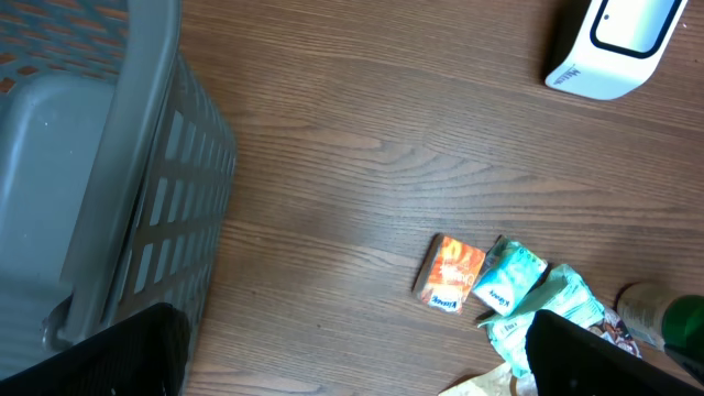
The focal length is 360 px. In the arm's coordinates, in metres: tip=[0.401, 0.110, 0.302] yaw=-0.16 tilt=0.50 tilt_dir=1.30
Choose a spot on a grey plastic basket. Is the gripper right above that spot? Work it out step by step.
Grey plastic basket: at (118, 141)
Spot straight below the gripper: (335, 240)
Error right in the picture: about -0.074 m
Error up in the picture: about 0.053 m
Picture right, in the arm's axes = (cos(yaw), sin(yaw)) = (cos(-0.16), sin(-0.16)) = (0.987, -0.159)
Picture up, in the arm's axes = (-sin(yaw), cos(yaw)) = (0.159, 0.987)
Move = error right * picture right + error up * picture up = -0.074 * (0.987, -0.159) + 0.053 * (0.159, 0.987) = (-0.065, 0.064) m
New position = tip + move = (0.401, 0.110) + (-0.065, 0.064) = (0.336, 0.174) m
Distance to move = sqrt((-0.065)^2 + 0.064^2) = 0.091 m
Lined up (within 0.02 m)? 0.091 >= 0.02, so no
